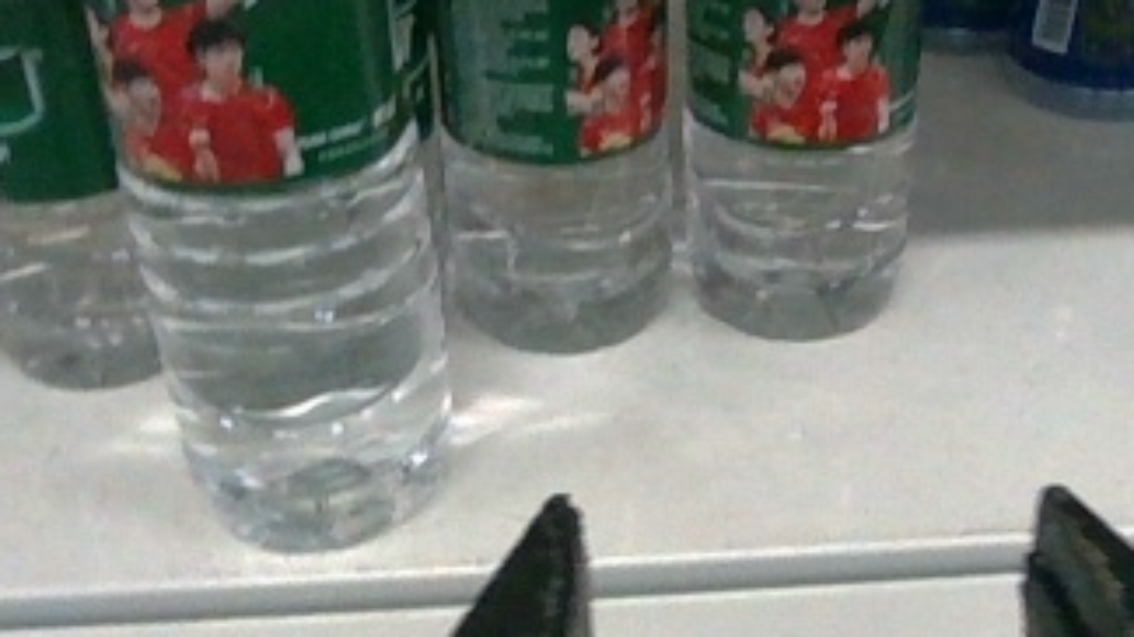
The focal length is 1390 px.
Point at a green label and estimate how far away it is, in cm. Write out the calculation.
Position in the image: (551, 50)
Endpoints: (444, 61), (664, 47)
Size in the image = √((664 - 444)² + (61 - 47)²) = 220 px
True size ≈ 5.5 cm
Distance = focal length · true size / size in the image = 1390 · 5.5 / 220 = 34.8 cm
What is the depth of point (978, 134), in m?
0.51
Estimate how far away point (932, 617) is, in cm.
31.8
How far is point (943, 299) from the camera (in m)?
0.41
